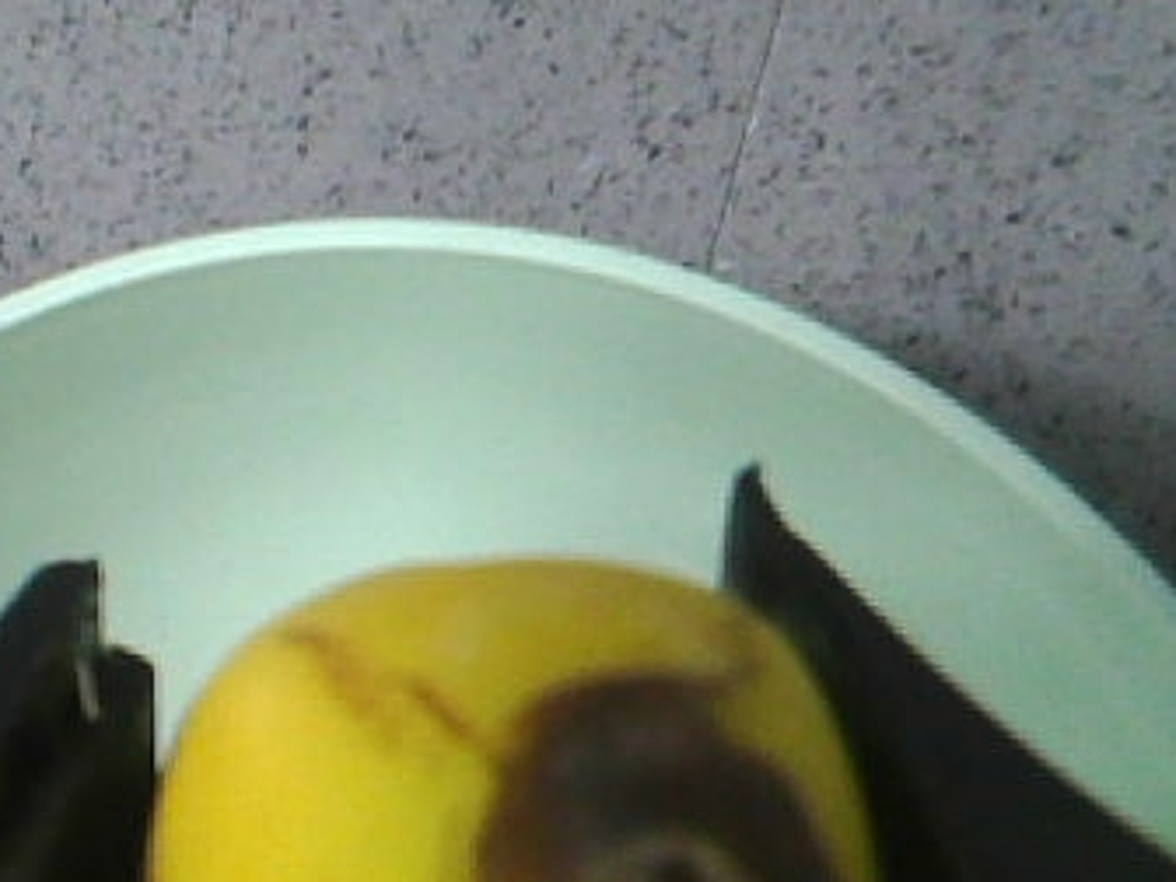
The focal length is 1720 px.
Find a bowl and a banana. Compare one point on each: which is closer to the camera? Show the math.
Bowl: at (250, 418), depth ≈ 21.6 cm
Banana: at (516, 827), depth ≈ 7.7 cm
Compare the depths: 7.7 < 21.6
Answer: banana
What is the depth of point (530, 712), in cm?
8.3
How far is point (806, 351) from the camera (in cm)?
17.6
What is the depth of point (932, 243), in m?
0.28
